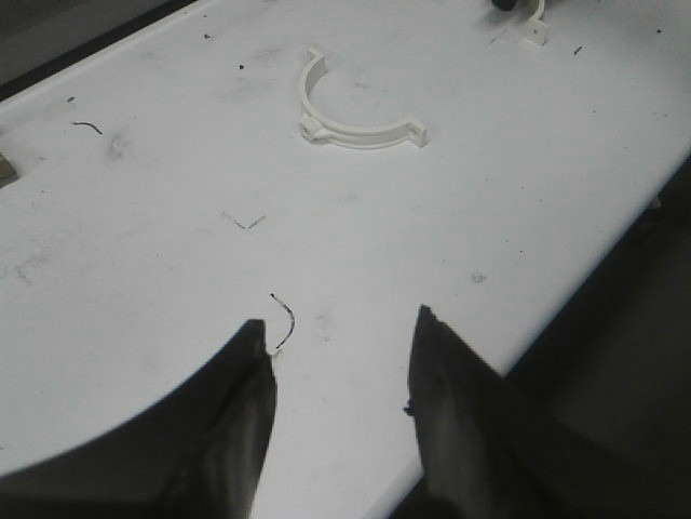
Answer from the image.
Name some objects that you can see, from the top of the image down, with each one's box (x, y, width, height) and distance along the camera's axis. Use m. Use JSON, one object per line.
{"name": "white plastic part", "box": [521, 0, 27, 45], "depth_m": 0.544}
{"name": "white plastic part", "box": [299, 49, 129, 100], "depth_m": 0.454}

